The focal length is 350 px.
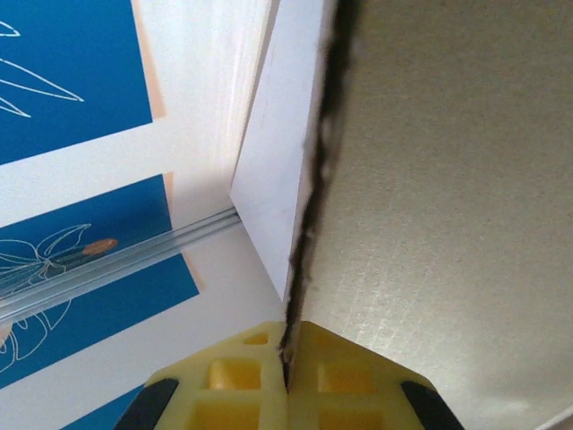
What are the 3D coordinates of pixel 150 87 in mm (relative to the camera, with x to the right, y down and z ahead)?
(-136, -129, 355)

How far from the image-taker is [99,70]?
0.31 m

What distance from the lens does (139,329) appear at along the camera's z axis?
2.256 feet

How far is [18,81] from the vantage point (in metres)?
0.28

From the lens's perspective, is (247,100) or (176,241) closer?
(247,100)

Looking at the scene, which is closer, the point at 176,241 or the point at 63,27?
the point at 63,27

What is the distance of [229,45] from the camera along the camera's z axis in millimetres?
354

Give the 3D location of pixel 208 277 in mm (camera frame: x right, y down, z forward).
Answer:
(-164, 133, 755)

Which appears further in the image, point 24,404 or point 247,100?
point 24,404

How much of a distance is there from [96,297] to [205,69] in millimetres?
536

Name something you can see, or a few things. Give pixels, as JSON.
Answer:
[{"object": "box", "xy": [448, 180]}]

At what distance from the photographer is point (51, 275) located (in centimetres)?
64.5

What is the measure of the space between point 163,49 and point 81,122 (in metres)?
0.11

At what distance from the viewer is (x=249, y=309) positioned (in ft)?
2.46

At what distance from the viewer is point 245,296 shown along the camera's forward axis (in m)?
0.76

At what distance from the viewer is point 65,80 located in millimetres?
299

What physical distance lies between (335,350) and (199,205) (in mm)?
645

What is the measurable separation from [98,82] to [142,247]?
46.1 centimetres
